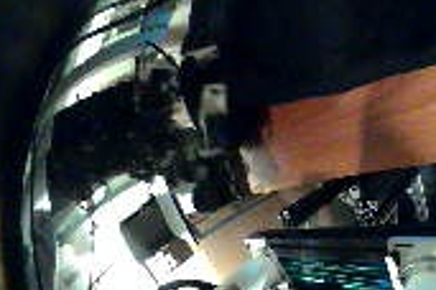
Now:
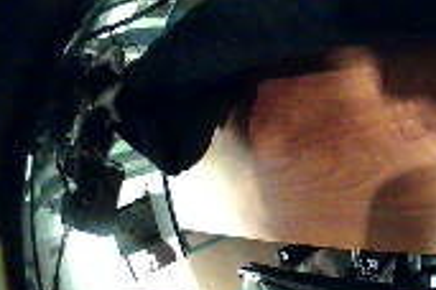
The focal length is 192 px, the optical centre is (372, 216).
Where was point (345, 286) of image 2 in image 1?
[348, 232]
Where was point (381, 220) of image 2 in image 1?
[366, 135]
